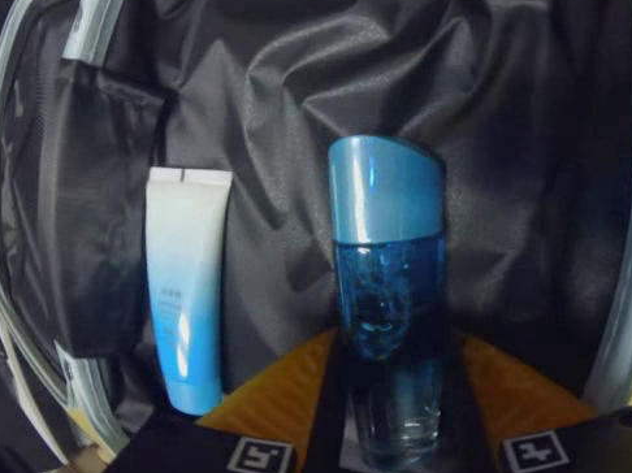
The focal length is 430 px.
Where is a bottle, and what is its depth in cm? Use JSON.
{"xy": [381, 170], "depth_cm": 12.9}
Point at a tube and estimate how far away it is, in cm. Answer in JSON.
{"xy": [185, 190], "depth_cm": 18.6}
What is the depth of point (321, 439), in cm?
8.4
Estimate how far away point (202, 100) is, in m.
0.188
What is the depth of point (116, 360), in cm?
20.2
